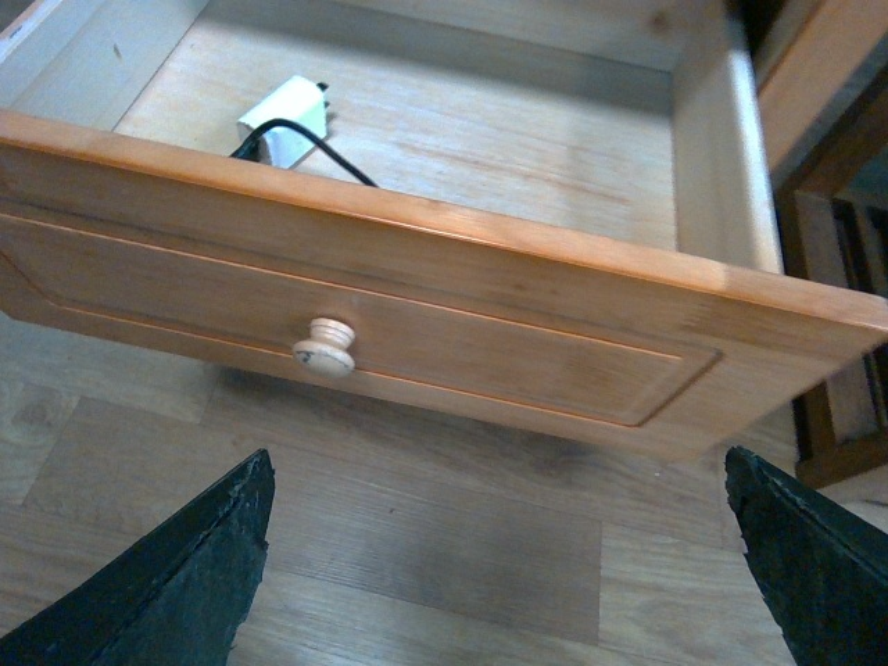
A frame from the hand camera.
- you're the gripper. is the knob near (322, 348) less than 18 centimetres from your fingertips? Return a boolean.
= True
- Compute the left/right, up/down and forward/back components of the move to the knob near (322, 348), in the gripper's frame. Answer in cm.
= left 5.6, down 4.2, forward 11.0
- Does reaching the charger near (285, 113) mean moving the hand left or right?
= left
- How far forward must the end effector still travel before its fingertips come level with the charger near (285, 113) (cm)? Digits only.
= 24.5
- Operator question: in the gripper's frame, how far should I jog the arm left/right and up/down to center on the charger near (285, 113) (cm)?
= left 9.6, up 2.7
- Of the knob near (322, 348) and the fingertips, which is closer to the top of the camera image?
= The knob near (322, 348)
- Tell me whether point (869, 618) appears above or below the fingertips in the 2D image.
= Below
